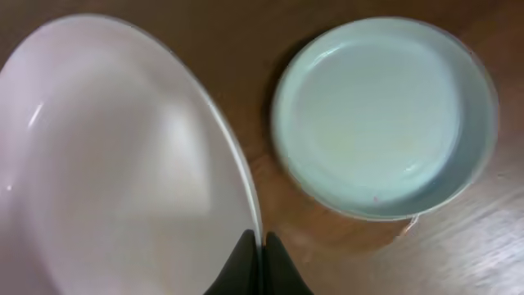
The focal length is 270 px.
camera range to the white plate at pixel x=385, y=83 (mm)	264
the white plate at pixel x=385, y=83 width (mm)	206
